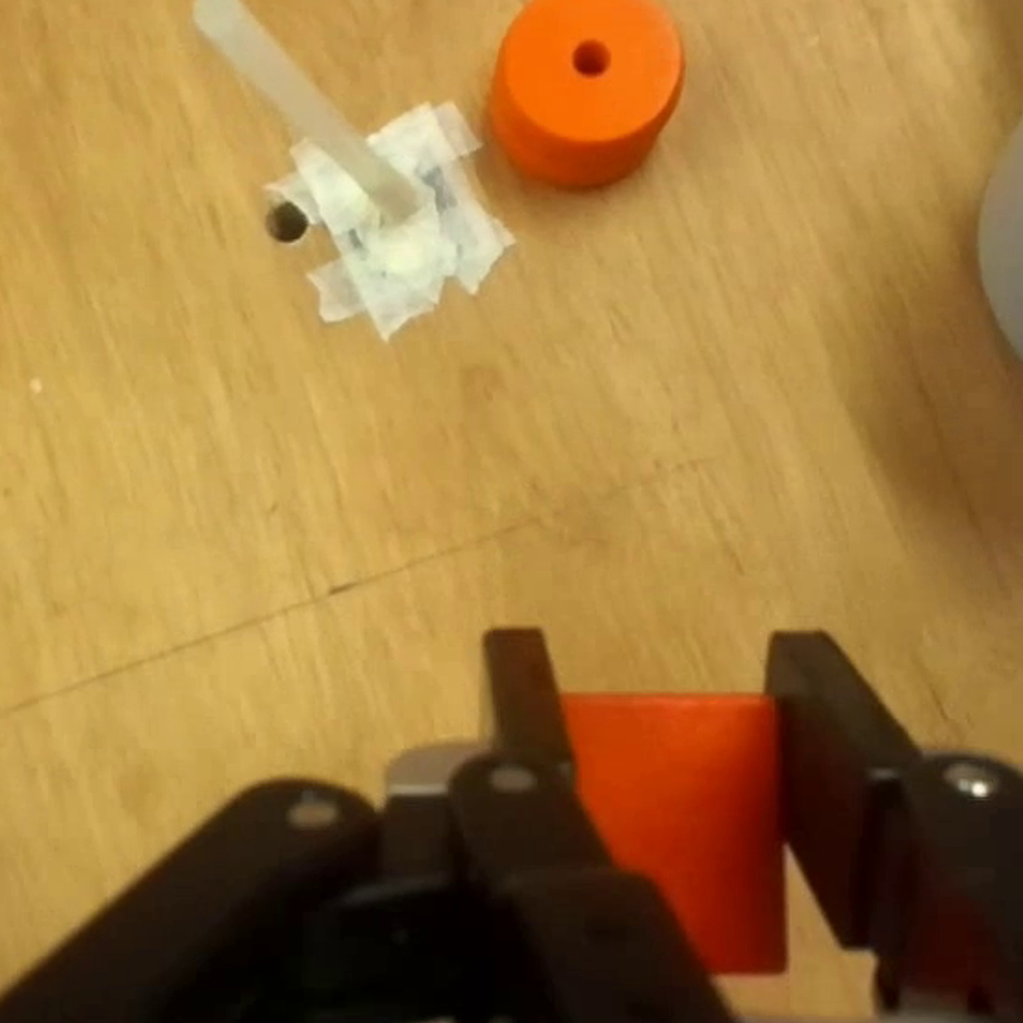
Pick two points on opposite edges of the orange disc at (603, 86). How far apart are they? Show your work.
Physical size ≈ 3.6 cm
Opposite edges: (498, 65), (678, 101)
Size in the image = √((678 − 498)² + (101 − 65)²) = 184 px
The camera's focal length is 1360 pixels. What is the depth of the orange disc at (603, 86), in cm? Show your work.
Distance = focal length × physical size / size in the image = 1360 × 3.6 / 184 = 26.6 cm
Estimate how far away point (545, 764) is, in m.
0.130
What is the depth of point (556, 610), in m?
0.278
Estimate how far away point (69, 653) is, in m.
0.284
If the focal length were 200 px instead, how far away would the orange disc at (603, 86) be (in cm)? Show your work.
Distance = focal length × physical size / size in the image = 200 × 3.6 / 184 = 3.9 cm
